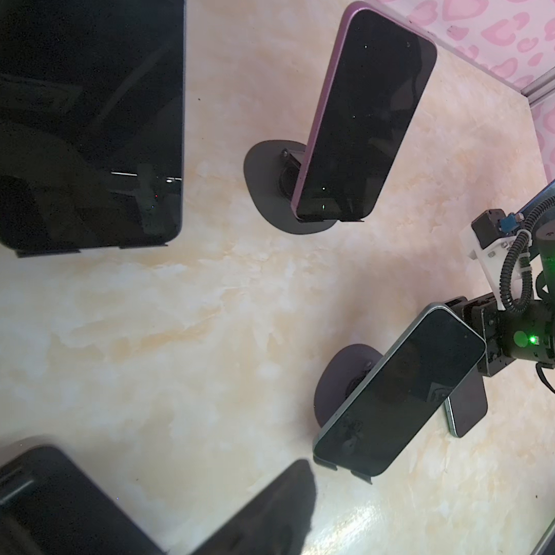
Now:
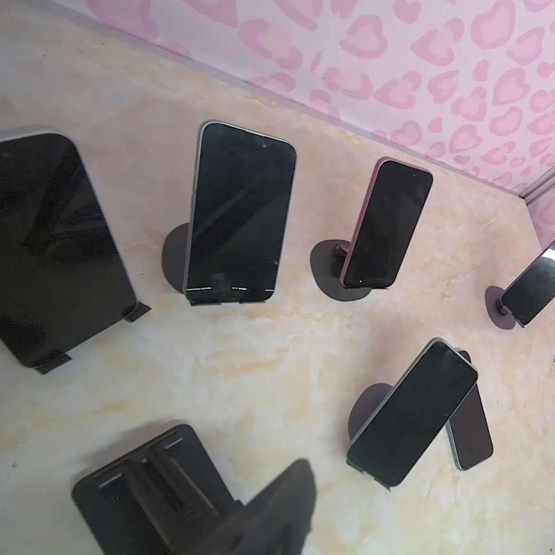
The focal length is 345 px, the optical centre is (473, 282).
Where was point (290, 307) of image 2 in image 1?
[217, 245]
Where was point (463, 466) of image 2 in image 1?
[459, 434]
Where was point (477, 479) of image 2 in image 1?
[468, 441]
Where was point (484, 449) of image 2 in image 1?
[479, 413]
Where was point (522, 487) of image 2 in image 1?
[513, 439]
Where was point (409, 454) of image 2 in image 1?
[395, 442]
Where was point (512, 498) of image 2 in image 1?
[503, 453]
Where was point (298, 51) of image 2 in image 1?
out of view
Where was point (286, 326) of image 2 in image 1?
[212, 275]
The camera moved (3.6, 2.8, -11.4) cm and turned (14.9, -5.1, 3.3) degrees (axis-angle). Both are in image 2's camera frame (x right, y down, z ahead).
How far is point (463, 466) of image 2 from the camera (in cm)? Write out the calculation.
Same point in image 1: (459, 434)
Lens distortion: small, but non-square pixels can throw off triangulation
Depth by eye ≈ 45.5 cm
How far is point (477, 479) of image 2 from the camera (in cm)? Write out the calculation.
Same point in image 1: (468, 441)
Lens distortion: small, but non-square pixels can throw off triangulation
Depth by eye ≈ 46.9 cm
